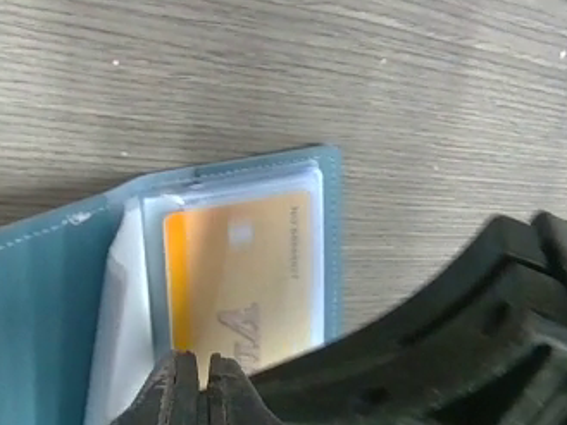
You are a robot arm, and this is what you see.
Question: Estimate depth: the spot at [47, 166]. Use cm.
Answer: approximately 18.7 centimetres

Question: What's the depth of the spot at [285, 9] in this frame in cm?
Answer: approximately 22.9 centimetres

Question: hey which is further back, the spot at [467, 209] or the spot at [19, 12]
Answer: the spot at [467, 209]

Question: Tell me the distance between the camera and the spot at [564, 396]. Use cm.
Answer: approximately 12.8 centimetres

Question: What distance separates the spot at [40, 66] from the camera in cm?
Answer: approximately 18.2 centimetres

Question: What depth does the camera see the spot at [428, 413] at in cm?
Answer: approximately 14.0 centimetres

